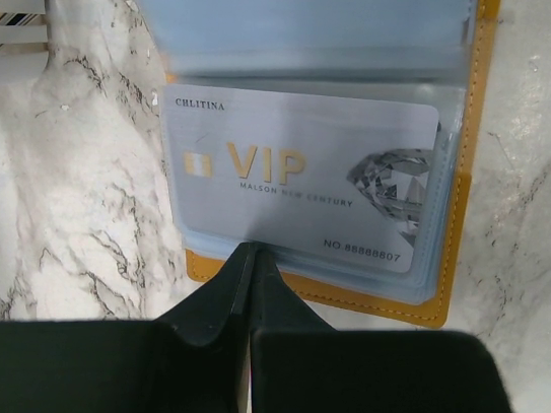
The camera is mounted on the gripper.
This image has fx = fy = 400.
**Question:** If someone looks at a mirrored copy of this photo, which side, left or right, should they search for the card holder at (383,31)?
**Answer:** left

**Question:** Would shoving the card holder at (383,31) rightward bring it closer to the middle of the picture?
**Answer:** no

